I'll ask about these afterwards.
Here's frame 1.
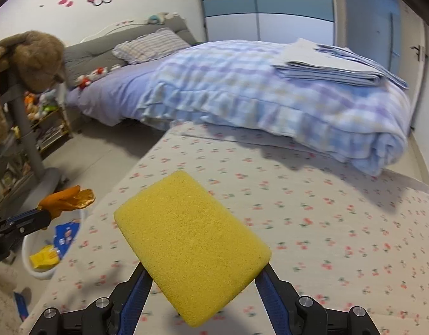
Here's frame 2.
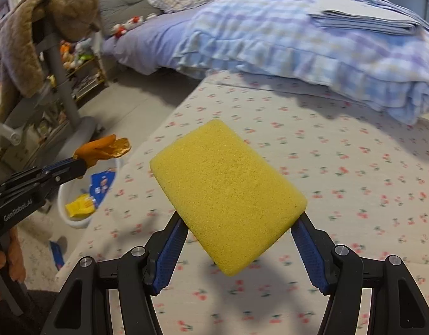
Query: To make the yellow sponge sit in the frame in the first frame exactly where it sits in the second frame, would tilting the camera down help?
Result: yes
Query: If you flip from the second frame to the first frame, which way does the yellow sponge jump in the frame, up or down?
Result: down
